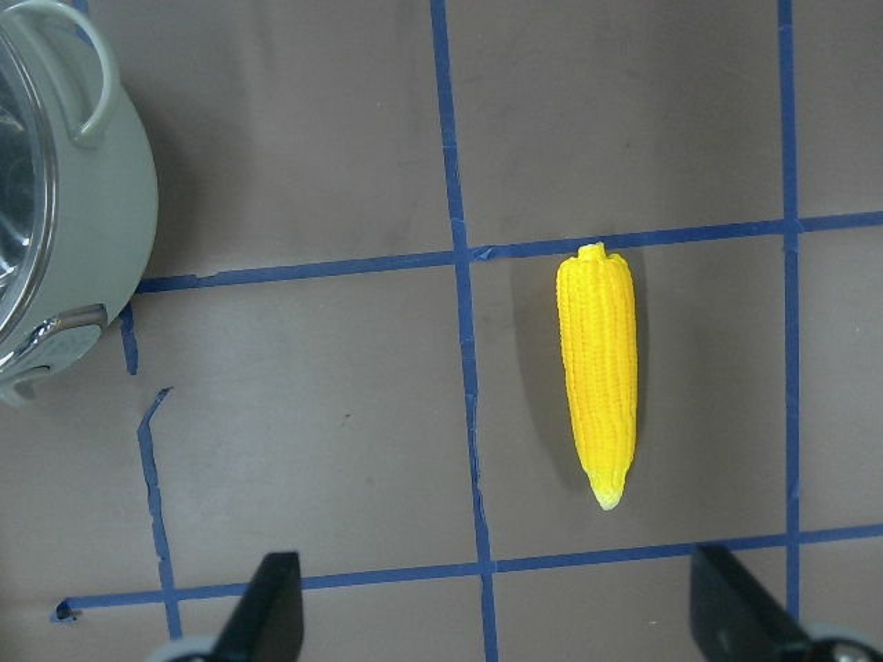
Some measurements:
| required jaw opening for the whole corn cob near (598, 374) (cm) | 4.9 |
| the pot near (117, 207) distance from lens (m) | 0.368 |
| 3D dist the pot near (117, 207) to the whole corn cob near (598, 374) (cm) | 31.2 |
